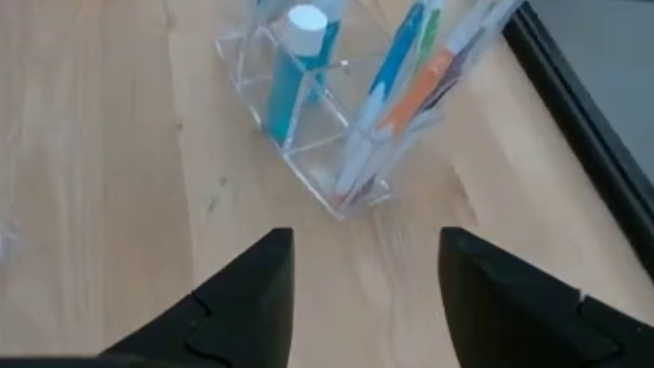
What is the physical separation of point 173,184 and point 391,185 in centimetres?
14.3

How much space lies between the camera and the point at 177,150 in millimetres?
340

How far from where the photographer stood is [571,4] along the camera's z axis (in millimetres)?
2223

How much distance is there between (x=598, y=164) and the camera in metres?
0.41

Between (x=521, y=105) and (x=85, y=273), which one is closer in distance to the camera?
(x=85, y=273)

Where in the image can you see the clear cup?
(315, 127)

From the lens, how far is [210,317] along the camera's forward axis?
6.8 centimetres

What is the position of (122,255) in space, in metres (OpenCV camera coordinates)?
(-0.112, 0.039, 0.293)

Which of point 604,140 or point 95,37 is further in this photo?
point 604,140

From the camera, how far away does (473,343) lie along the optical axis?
9.0 cm

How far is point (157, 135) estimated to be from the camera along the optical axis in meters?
0.34

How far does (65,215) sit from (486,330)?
0.27 m

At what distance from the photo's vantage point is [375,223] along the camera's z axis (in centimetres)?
34.5

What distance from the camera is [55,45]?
36.3cm

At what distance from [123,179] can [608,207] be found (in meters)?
0.34

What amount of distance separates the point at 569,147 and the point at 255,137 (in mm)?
251

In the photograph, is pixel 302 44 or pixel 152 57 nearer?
pixel 302 44

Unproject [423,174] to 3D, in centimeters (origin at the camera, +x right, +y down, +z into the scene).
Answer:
(6.7, -0.7, 37.8)
